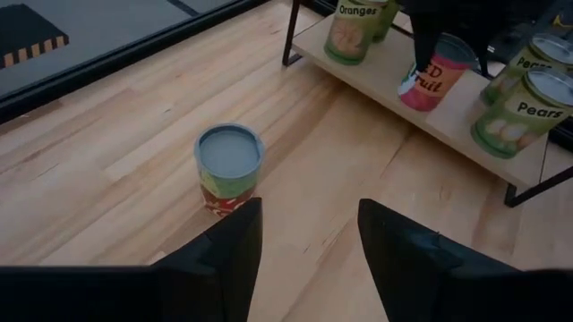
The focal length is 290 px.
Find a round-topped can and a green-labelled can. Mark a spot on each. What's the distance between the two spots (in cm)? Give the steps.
Round-topped can: pixel (424, 88), depth ≈ 39.2 cm
Green-labelled can: pixel (354, 22), depth ≈ 40.3 cm
Difference in the image plane ≈ 13.2 cm
Depth difference = 40.3 − 39.2 = 1.1 cm
Total distance = √(difference in the image plane² + depth difference²) = √(13.2² + 1.1²) = 13.2 cm
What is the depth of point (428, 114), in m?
0.417
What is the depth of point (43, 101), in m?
0.364
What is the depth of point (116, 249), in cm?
28.3
